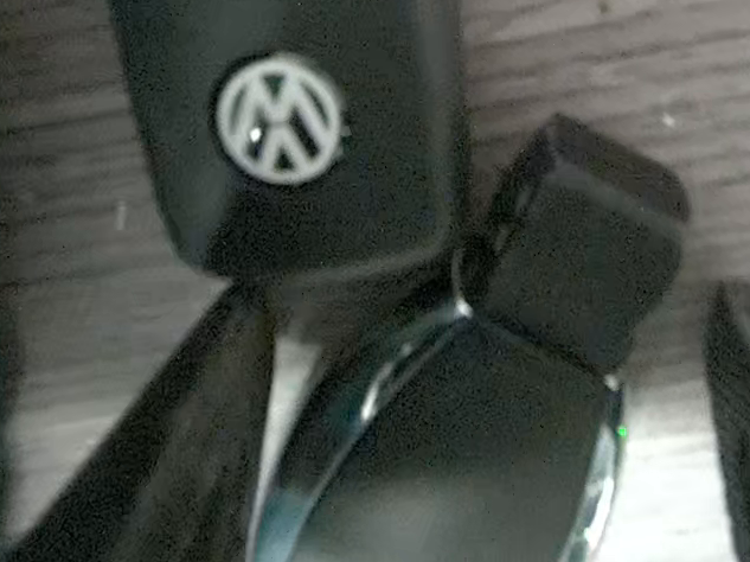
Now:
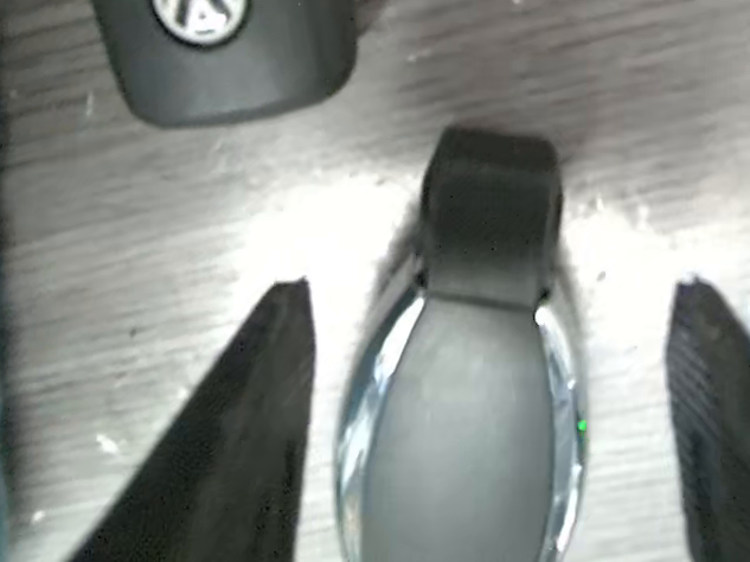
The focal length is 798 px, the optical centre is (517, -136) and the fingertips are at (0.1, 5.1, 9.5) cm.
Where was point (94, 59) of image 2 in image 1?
[126, 162]
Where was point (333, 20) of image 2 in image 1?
[447, 152]
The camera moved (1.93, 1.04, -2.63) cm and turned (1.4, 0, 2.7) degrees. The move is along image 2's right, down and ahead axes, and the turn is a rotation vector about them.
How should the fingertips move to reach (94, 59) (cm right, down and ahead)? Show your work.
Same point in image 1: (126, 162)
Lens distortion: small
With the camera's turn undone = (126, 162) rotated by (-1.4, 0, -2.7) degrees = (137, 203)
Parallax in y = 203 - 59 = 144 px
Pixels from centre = 203 - (-136) = 339 px
Depth = (focal length * move down - pixels from centre * move ahead) / parallax = (798 * 1.04 - 339 * (-2.63)) / 144 = (829.92 - (-891.57)) / 144 = 1721.49 / 144 = 12.0 cm
Right of the camera ~ -6.4 cm
Down from the camera ~ 2.7 cm
Offset = (right, down, depth) - fingertips = (-6.4, 2.7, 12.0) - (0.1, 5.1, 9.5) = (-6.5, -2.4, 2.5) cm
Would closing now pinch that exact spot? no
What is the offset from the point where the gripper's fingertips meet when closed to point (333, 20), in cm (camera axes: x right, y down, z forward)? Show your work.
Same point in image 1: (447, 152)
Lens distortion: small
With the camera's turn undone = (447, 152) rotated by (-1.4, 0, -2.7) degrees = (461, 177)
Parallax in y = 177 - 20 = 157 px
Pixels from centre = 177 - (-136) = 313 px
Depth = (focal length * move down - pixels from centre * move ahead) / parallax = (798 * 1.04 - 313 * (-2.63)) / 157 = (829.92 - (-823.19)) / 157 = 1653.11 / 157 = 10.5 cm
Right of the camera ~ -2.4 cm
Down from the camera ~ 1.9 cm
Offset = (right, down, depth) - fingertips = (-2.4, 1.9, 10.5) - (0.1, 5.1, 9.5) = (-2.5, -3.2, 1.0) cm
Would closing now pinch that exact spot? no
